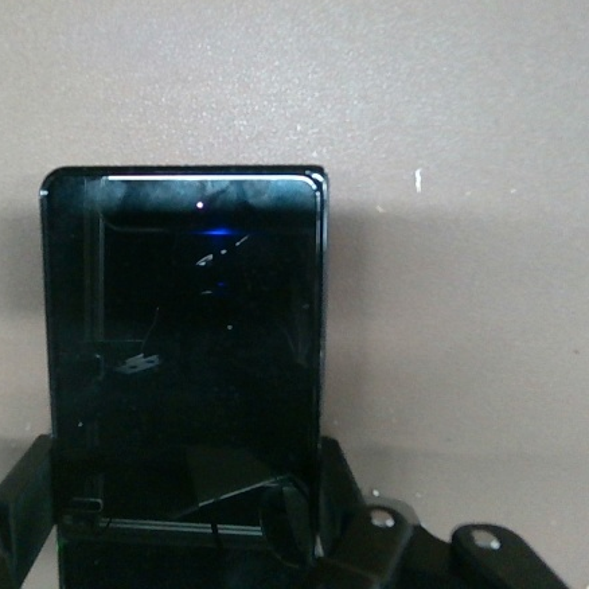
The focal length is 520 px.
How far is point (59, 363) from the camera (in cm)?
13.2
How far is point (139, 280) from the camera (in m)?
0.127
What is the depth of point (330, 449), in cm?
14.0
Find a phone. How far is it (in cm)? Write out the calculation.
Location: (186, 272)
Edge pixels: (50, 378), (321, 376)
Span in pixels = sqrt((321 - 50)**2 + (378 - 376)**2) = 271 px
Real span ~ 6.9 cm
Depth = focal length * real span / span in pixels = 520 * 6.9 / 271 = 13.2 cm
